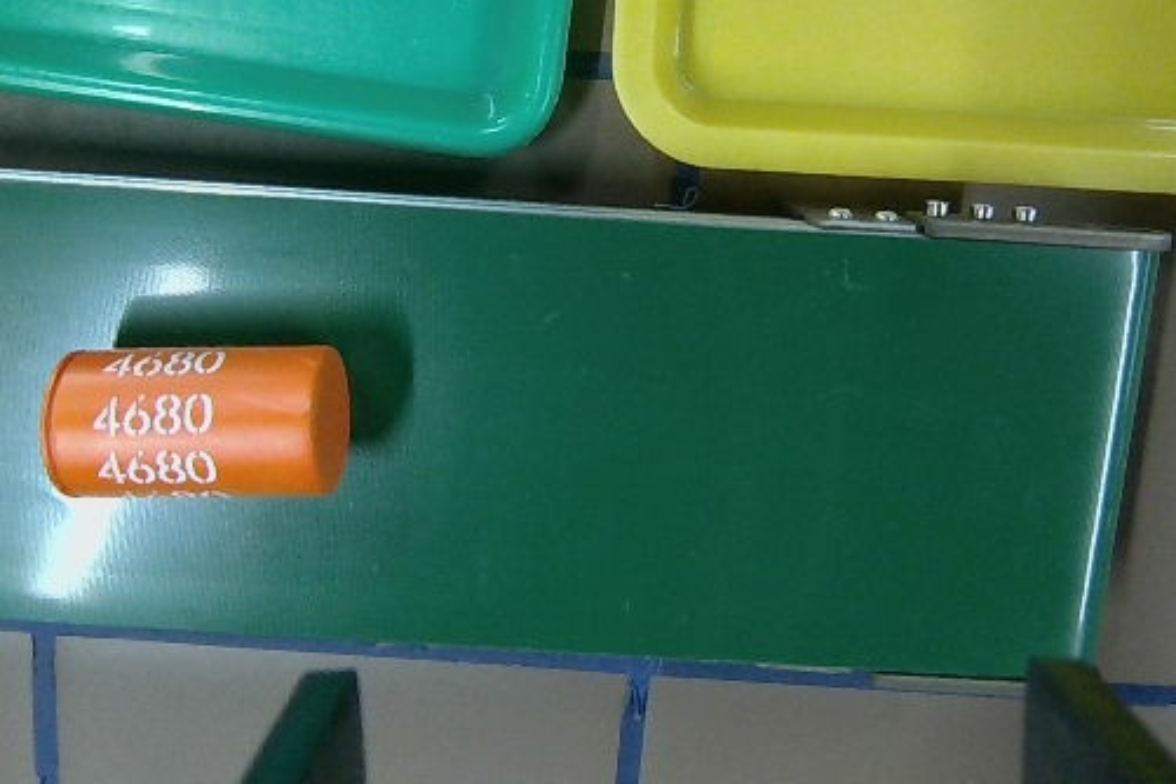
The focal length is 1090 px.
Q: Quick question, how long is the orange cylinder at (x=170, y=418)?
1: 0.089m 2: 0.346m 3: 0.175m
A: 1
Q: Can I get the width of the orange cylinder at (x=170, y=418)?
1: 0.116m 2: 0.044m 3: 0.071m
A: 2
